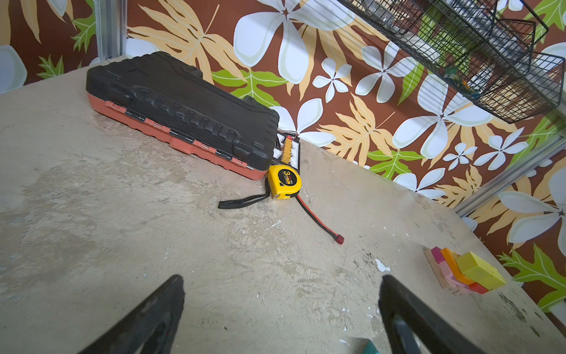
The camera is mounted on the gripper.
[request] The black case @ <162, 91> sits toward which compass direction, west or east, if this photo was taken with the camera level and looking south?
[reply] east
[request] Turning the photo upside down by flipping it top to bottom, on which side would the orange block @ <449, 255> appear, left or right?
[reply] right
